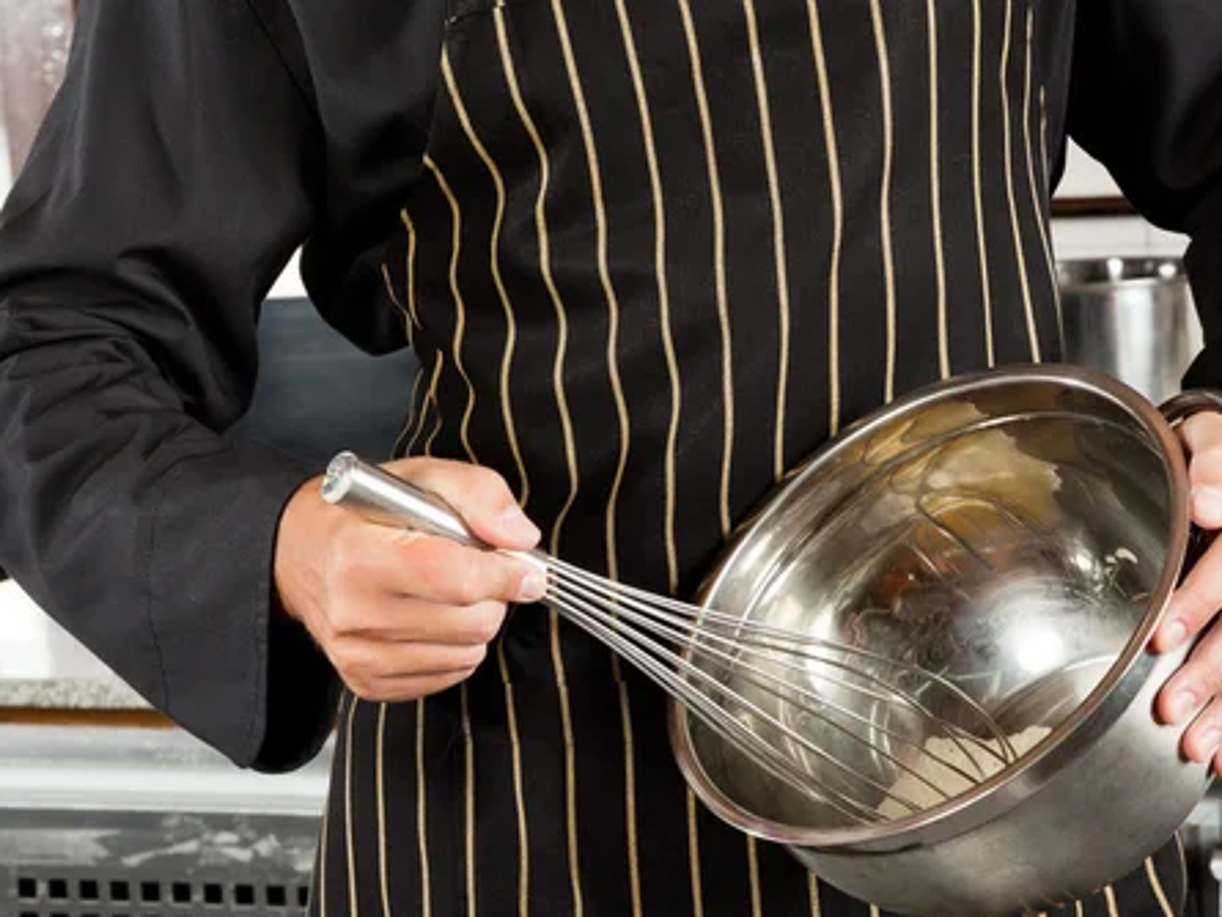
- please estimate depth for the stainless steel mixing bowl
A: 2.36 meters
B: 1.36 meters
- B
- Please report the distance between the lens and the wire whisk.
A: 0.64 meters
B: 2.86 meters
C: 6.07 meters
D: 1.35 meters
- D
- How far is the spot at [1215, 715] from me, looking through this camera?
A: 1.23 meters
B: 0.58 meters
- A
- So how far away from us is the spot at [935, 116] in this picture?
A: 2.93 meters
B: 1.39 meters
C: 6.16 meters
- B
- Q: distance between the stainless steel mixing bowl @ [995, 613] and the spot at [1116, 608]?
A: 0.05 meters
B: 0.10 meters
C: 0.14 meters
D: 0.07 meters
- A
- The spot at [1116, 608] is less than 1 meter from camera, true?
A: Yes
B: No
- B
- Could you work out the distance between the wire whisk @ [751, 679] and the spot at [226, 520]?
A: 0.39 meters
B: 0.22 meters
C: 0.12 meters
- B
